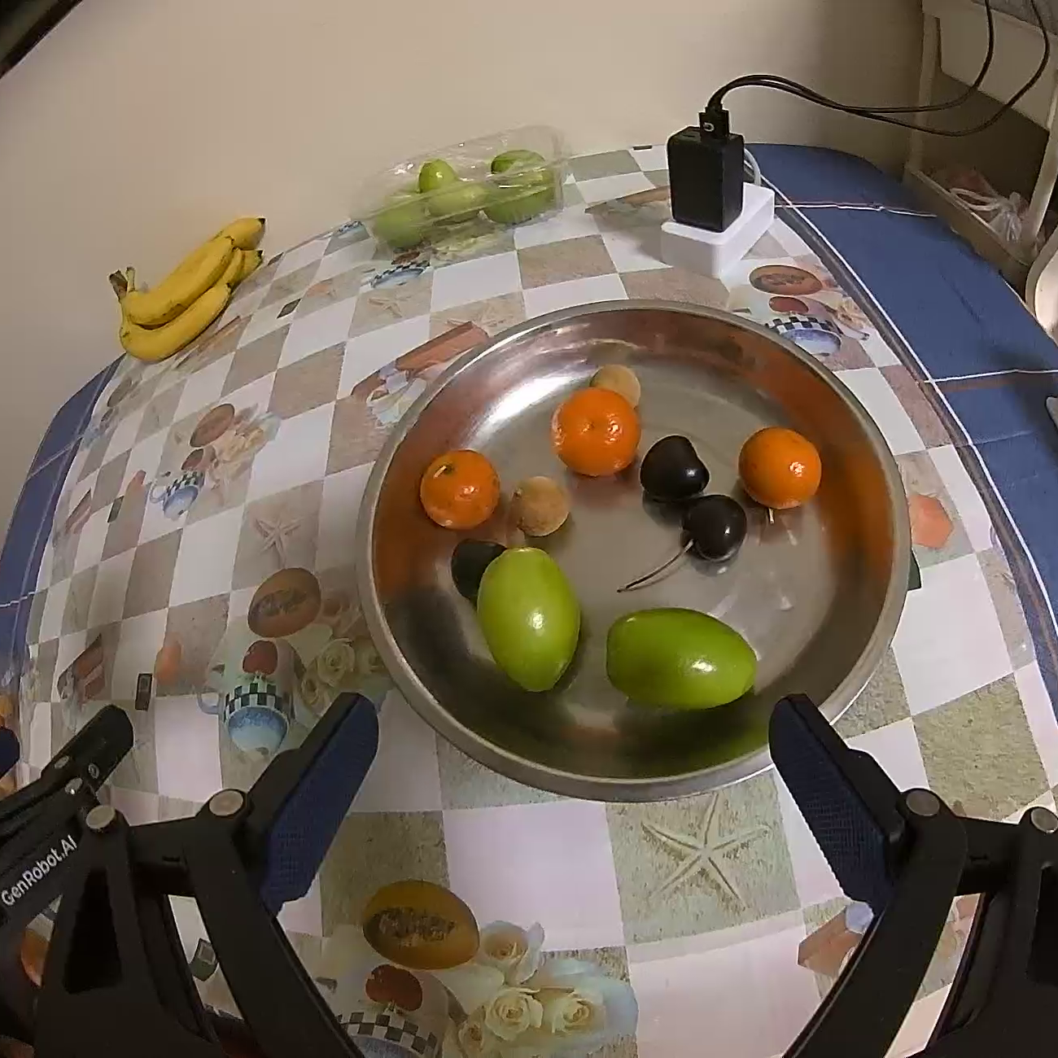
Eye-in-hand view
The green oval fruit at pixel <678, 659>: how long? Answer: about 5.3 centimetres
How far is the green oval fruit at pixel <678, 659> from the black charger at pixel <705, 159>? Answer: about 27.6 centimetres
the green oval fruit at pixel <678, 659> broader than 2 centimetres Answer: yes
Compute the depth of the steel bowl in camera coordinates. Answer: about 19.1 centimetres
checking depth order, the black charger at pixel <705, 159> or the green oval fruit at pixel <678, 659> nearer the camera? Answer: the green oval fruit
